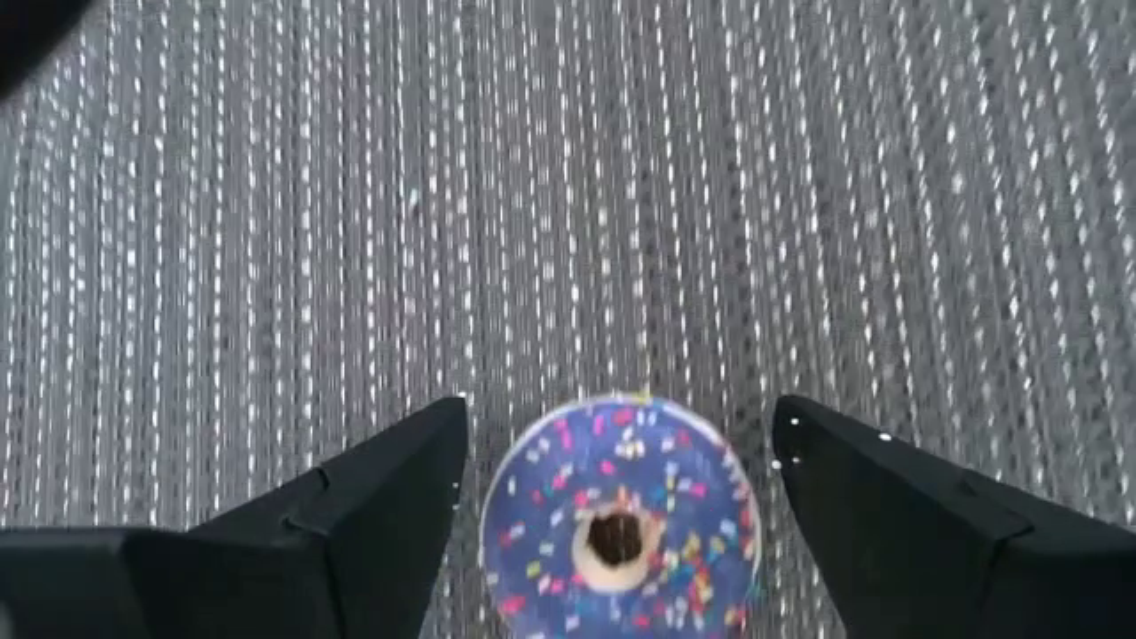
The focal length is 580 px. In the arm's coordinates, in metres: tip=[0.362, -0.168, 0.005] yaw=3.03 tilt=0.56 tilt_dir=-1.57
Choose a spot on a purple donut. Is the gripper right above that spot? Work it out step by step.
Purple donut: pixel (615, 526)
Where the gripper would land: (625, 426)
Error right in the image ~ -0.002 m
Error up in the image ~ -0.018 m
Image right, in the arm's axes = (cos(yaw), sin(yaw)) = (cos(3.03), sin(3.03)) = (-0.994, 0.111)
Image up, in the arm's axes = (-sin(yaw), cos(yaw)) = (-0.111, -0.994)
Move = error right * image right + error up * image up = -0.002 * (-0.994, 0.111) + (-0.018) * (-0.111, -0.994) = (0.004, 0.018) m
New position = tip + move = (0.362, -0.168) + (0.004, 0.018) = (0.366, -0.150) m
Distance to move = sqrt(0.004**2 + 0.018**2) = 0.018 m
Lined up (within 0.02 m)? 0.018 < 0.02, so yes
